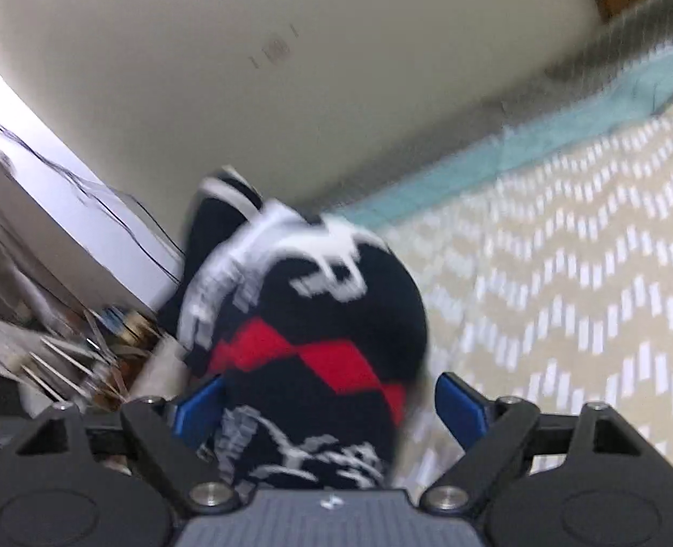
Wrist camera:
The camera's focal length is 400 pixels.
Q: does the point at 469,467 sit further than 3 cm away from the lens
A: Yes.
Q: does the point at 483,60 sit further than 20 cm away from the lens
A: Yes.
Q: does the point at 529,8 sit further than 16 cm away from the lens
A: Yes.
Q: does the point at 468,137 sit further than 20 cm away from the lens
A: Yes.
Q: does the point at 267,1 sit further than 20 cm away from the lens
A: Yes.
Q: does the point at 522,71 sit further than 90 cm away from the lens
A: No.
